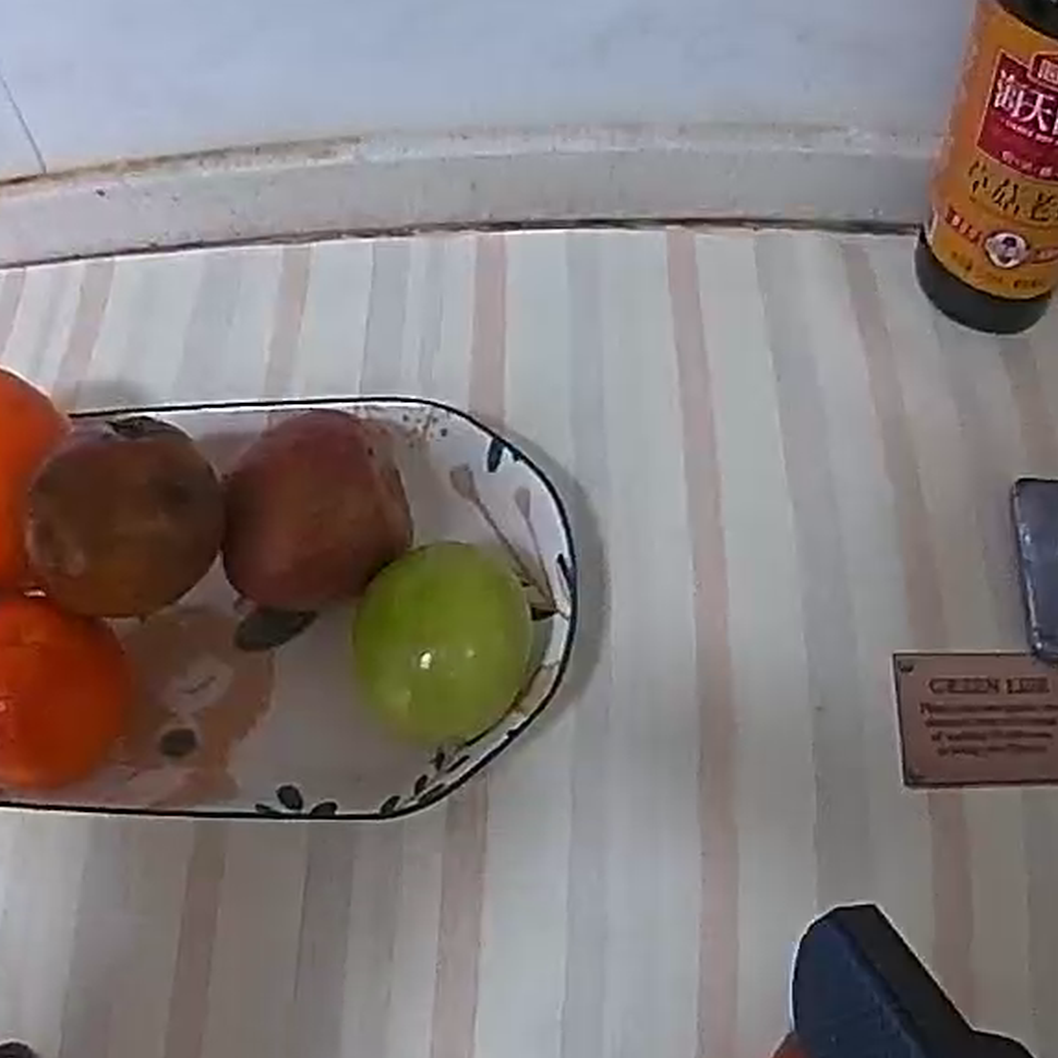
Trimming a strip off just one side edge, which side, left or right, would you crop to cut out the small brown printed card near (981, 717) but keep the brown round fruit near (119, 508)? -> right
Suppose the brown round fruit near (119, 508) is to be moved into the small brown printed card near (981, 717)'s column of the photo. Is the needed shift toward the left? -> no
